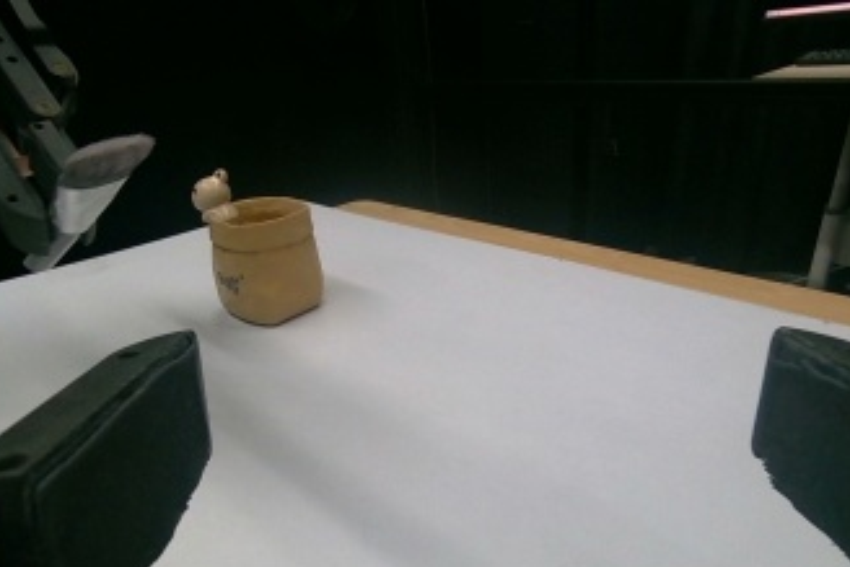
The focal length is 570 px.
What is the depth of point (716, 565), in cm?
20.6
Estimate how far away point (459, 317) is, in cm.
40.2
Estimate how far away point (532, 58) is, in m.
1.519
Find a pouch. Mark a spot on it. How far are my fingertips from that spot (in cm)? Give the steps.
Where the fingertips would meet: pixel (473, 343), depth ≈ 11.2 cm
Pouch: pixel (265, 260), depth ≈ 38.7 cm
Forward = object depth - fingertip depth = 38.7 - 11.2 = 27.5 cm
Right of the fingertips ≈ -12.1 cm
Down from the fingertips ≈ -4.1 cm
Total distance = sqrt(forward^2 + right^2 + down^2) = sqrt(27.5^2 + (-12.1)^2 + (-4.1)^2) = 30.3 cm
